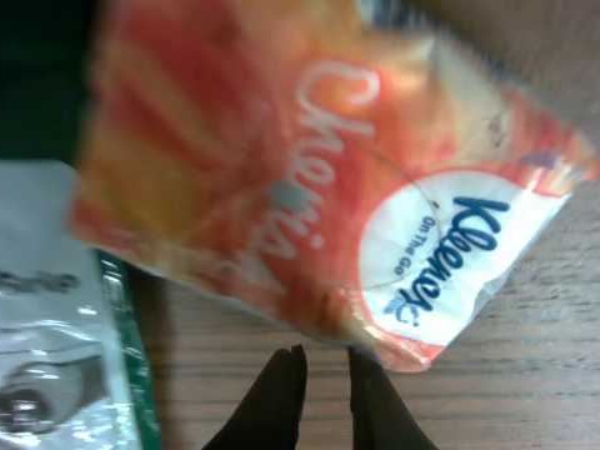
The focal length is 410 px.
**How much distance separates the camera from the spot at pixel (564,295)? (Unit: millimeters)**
About 97 millimeters from the camera.

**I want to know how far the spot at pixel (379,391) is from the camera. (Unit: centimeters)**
Approximately 7 centimeters.

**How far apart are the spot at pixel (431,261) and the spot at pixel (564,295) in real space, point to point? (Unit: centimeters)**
approx 5 centimeters

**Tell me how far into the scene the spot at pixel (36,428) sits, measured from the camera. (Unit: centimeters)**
11 centimeters from the camera.

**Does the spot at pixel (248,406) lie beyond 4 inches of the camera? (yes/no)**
No.

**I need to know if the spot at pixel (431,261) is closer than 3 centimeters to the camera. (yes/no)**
No.

